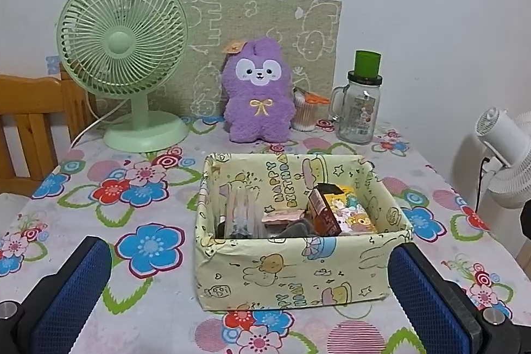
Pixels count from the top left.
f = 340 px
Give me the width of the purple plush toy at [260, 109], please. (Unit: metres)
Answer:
0.125 m.
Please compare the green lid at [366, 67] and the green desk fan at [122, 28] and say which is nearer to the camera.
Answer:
The green desk fan.
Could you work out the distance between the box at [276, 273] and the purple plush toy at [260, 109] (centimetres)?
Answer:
40.2 cm.
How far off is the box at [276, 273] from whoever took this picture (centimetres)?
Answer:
26.9 cm.
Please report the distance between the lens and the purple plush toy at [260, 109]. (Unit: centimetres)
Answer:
63.0 cm.
